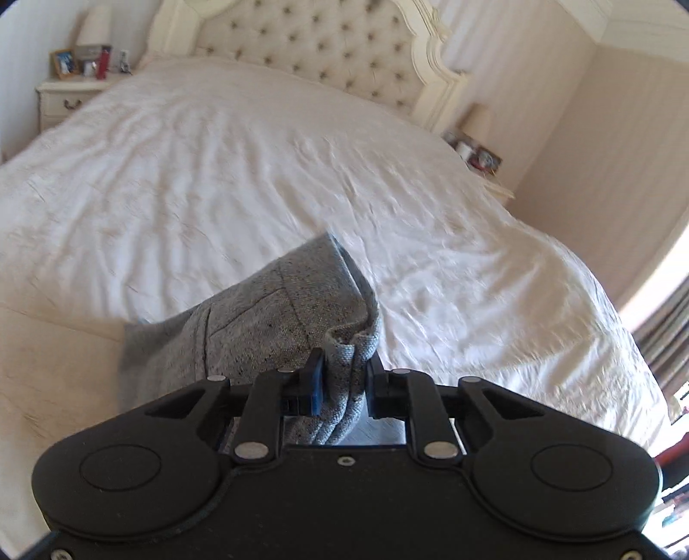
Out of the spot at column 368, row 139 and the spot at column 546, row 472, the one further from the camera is the spot at column 368, row 139.
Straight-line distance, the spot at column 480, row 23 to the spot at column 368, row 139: 115 centimeters.
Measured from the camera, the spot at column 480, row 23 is 125 centimeters away.
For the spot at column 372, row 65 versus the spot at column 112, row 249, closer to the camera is the spot at column 112, row 249.
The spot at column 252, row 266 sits 47 centimeters from the camera.
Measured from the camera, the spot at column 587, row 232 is 168 centimeters away.
